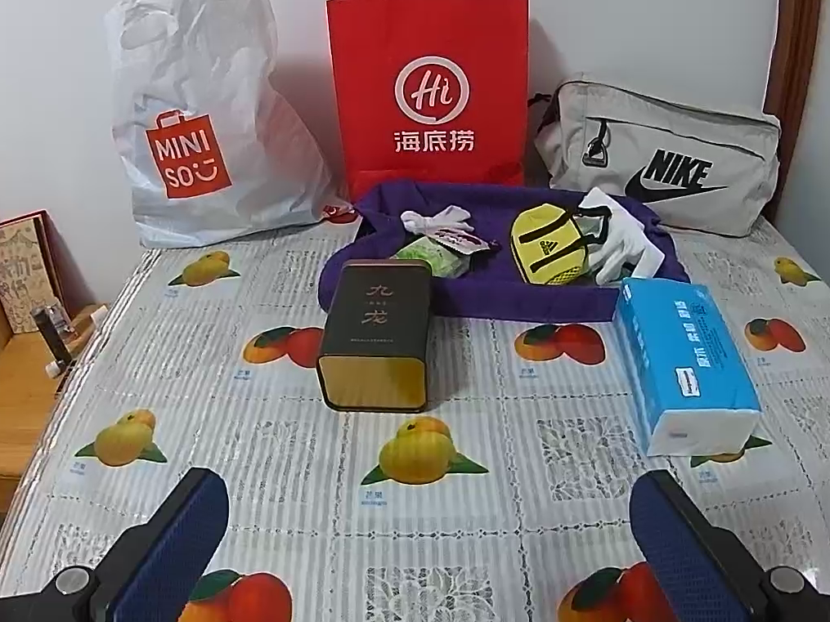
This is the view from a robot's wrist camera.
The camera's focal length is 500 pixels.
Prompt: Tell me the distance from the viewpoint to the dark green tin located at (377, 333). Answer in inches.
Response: Somewhere near 14.4 in.

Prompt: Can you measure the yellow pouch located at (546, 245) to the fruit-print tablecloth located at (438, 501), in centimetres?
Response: About 29.0 cm, straight-line.

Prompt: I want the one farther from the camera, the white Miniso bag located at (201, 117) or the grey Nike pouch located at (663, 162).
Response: The grey Nike pouch, I'd say.

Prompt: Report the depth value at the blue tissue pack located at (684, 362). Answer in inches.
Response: It's 13.5 in away.

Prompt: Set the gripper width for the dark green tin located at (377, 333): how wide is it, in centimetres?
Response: My estimate is 7.8 cm.

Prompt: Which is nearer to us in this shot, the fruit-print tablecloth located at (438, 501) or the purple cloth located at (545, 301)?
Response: That's the fruit-print tablecloth.

